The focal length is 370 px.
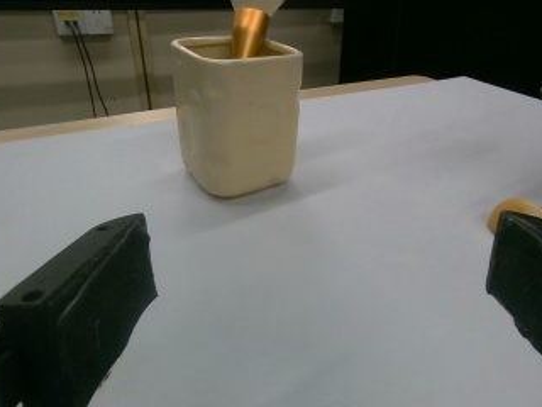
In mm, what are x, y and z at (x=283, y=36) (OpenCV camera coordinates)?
(60, -772, 1696)

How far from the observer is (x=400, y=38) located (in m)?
1.43

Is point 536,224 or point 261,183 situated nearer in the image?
point 536,224

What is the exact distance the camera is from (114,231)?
8.1 centimetres

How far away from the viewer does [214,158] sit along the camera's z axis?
275 millimetres

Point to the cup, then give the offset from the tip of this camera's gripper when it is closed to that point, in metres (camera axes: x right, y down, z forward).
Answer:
(237, 116), offset (-0.036, -0.068, 0.144)

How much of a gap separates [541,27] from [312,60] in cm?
106.7

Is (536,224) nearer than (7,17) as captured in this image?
Yes

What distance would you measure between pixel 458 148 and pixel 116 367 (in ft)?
1.28

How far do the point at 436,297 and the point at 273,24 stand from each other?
1.66m

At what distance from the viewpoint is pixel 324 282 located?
0.23 metres

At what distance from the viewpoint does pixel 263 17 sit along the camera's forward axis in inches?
11.47

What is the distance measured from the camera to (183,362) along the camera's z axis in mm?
180

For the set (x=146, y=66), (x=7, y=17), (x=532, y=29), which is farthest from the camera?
(x=146, y=66)

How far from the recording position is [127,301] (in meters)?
0.08

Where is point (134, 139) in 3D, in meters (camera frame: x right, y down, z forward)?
(-0.142, -0.066, 0.389)

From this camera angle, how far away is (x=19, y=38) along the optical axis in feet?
3.85

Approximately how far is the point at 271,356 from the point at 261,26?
9.60 inches
